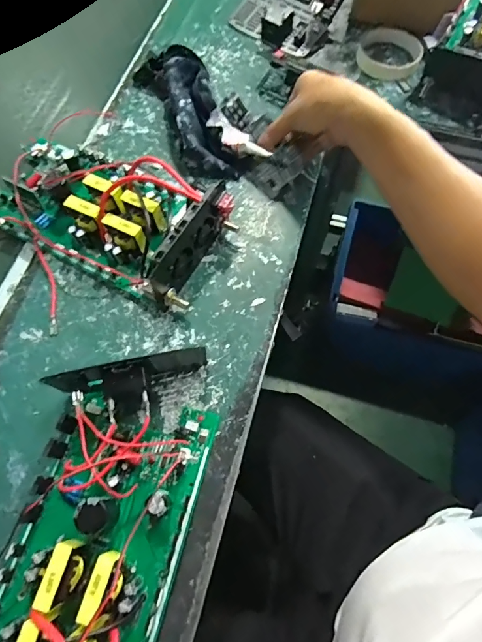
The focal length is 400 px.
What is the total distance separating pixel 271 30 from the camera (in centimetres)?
56.4

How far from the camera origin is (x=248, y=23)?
0.571m

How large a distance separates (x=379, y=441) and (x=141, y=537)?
84.3 centimetres

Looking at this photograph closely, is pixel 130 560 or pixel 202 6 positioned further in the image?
pixel 202 6

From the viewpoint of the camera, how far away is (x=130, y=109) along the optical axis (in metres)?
0.515

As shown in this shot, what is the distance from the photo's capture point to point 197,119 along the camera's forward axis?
1.474ft

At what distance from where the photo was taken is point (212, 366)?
387 mm

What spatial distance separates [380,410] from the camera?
1073mm

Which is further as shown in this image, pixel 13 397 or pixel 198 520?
pixel 13 397

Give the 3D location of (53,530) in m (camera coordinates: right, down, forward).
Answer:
(-0.156, 0.174, 0.330)

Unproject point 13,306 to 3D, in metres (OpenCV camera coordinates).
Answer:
(-0.233, -0.014, 0.406)

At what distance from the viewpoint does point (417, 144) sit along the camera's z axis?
345 mm

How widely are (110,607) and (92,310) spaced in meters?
0.255

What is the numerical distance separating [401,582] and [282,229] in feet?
1.168

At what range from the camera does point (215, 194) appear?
1.259 ft

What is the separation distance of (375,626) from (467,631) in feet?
0.299

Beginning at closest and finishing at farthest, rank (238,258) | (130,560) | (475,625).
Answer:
(475,625) < (130,560) < (238,258)

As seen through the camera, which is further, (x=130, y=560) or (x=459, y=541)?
(x=459, y=541)

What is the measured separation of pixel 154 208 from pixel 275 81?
28.4 cm

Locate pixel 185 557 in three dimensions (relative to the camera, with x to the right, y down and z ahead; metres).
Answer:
(-0.045, 0.192, 0.322)

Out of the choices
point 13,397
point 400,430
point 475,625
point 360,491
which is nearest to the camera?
point 475,625

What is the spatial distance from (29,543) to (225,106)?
504 mm

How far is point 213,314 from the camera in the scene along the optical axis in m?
0.407
